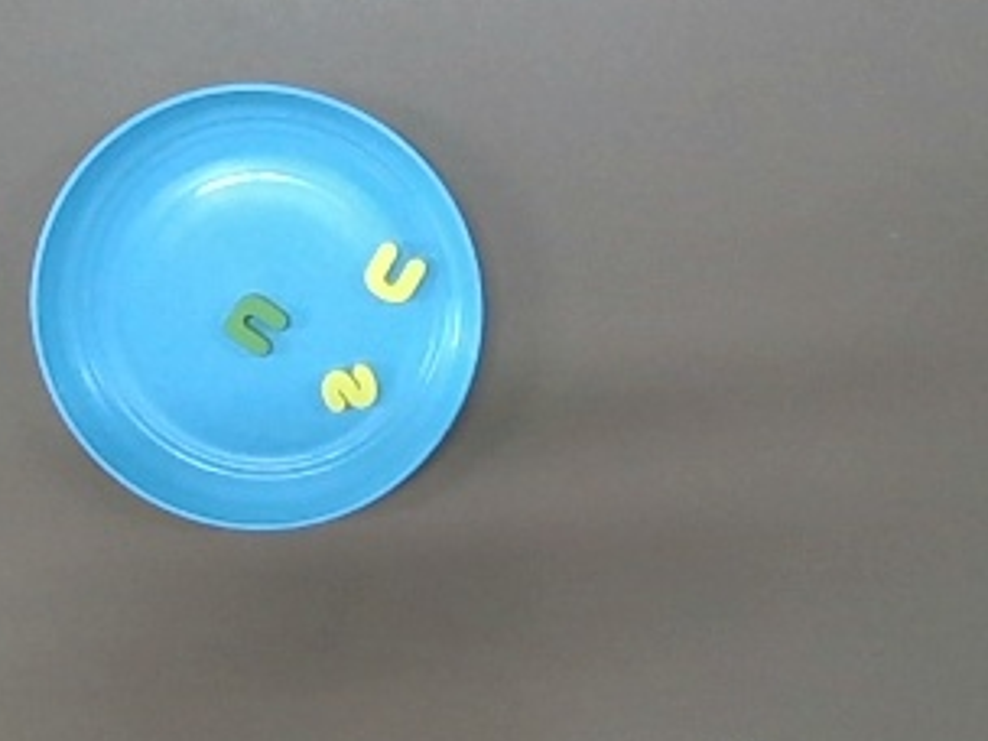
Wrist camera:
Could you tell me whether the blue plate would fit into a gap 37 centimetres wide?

Yep

